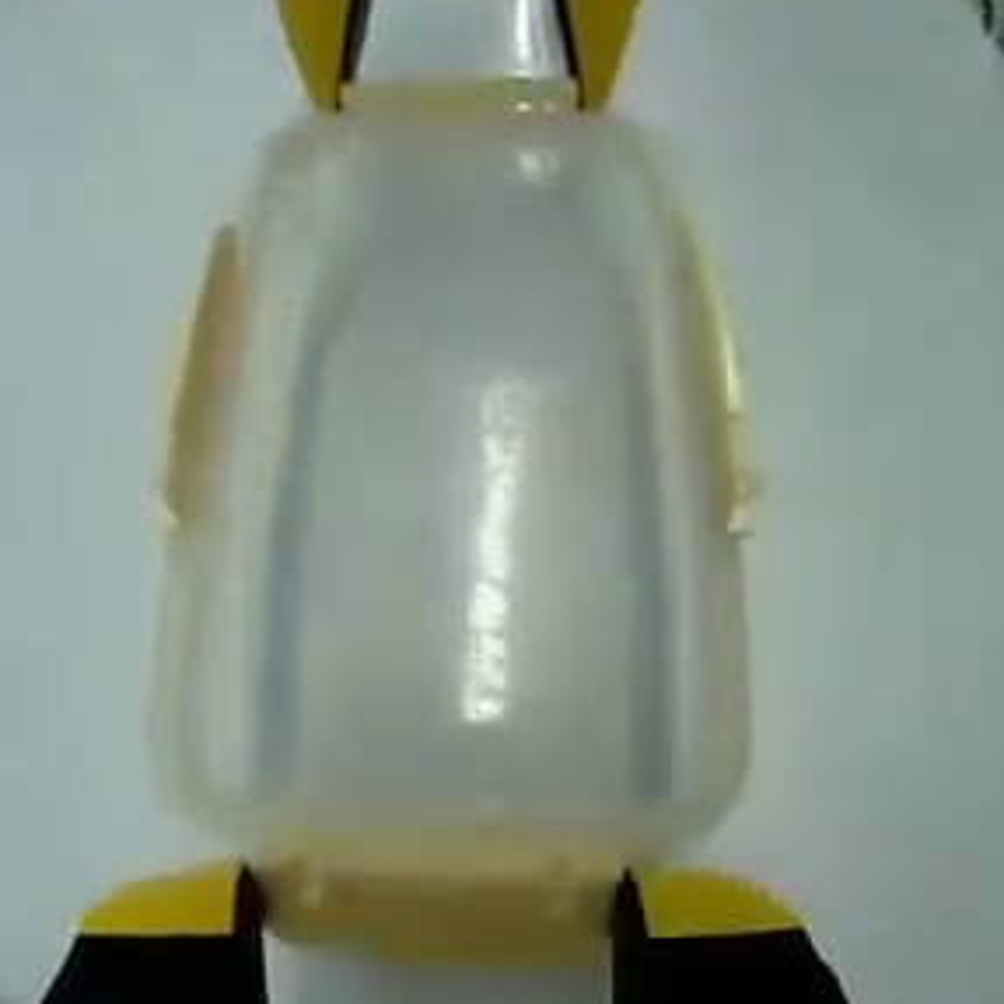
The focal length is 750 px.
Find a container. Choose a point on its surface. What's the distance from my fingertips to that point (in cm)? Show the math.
Where the fingertips would meet: at (421, 808), depth ≈ 12.4 cm
Container: at (456, 624), depth ≈ 18.7 cm
Ahead = object depth - fingertip depth = 18.7 - 12.4 = 6.3 cm
Right of the fingertips ≈ 0.8 cm
Down from the fingertips ≈ -2.5 cm
Straight-line distance = √(ahead² + right² + down²) = √(6.3² + 0.8² + (-2.5)²) = 6.8 cm
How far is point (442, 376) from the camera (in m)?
0.225
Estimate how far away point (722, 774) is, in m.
0.181
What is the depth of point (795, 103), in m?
0.263
